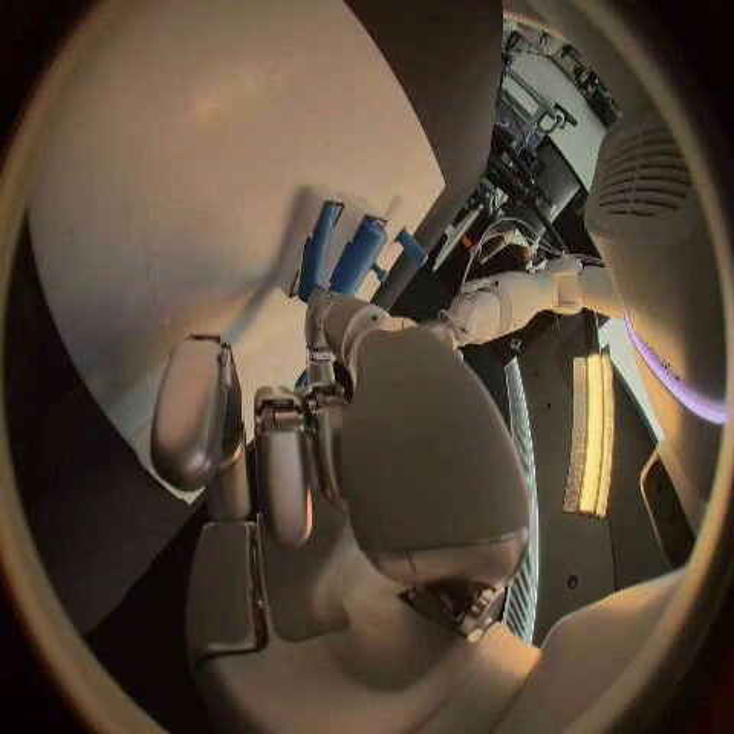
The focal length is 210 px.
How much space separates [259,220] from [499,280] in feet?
1.644

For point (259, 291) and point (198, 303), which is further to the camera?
point (259, 291)

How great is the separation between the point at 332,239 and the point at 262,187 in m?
0.057

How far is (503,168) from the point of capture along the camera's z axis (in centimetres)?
42.4

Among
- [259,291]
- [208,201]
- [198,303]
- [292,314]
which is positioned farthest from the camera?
[292,314]

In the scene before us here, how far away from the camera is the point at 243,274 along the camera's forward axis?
0.308 ft

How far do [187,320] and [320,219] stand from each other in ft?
0.258

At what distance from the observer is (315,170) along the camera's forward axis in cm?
8.5

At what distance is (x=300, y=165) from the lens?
0.076 meters

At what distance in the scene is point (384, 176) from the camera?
134 mm

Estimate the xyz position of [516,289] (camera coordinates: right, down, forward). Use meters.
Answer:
(0.364, -0.147, 0.394)

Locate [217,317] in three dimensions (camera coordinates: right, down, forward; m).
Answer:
(-0.078, -0.022, 0.095)

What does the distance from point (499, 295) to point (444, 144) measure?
1.075 feet

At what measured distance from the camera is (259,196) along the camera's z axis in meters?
0.071

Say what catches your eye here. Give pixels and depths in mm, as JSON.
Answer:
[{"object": "bars", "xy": [344, 253], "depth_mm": 133}]

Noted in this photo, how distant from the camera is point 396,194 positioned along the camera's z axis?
171mm

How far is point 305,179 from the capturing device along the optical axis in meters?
0.084

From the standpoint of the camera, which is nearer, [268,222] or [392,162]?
[268,222]
